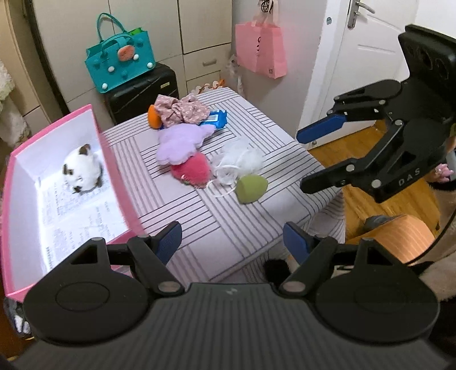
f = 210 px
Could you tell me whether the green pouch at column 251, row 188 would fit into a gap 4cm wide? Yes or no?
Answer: no
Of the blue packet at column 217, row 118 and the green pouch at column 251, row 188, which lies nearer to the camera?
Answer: Should be the green pouch.
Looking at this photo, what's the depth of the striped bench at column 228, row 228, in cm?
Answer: Depth: 30.0cm.
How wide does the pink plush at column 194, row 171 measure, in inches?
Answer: I'd put it at 2.1in.
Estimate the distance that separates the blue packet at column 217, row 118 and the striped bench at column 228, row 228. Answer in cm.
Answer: About 20.8cm apart.
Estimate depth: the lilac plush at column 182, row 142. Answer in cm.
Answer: 32.1cm, roughly.
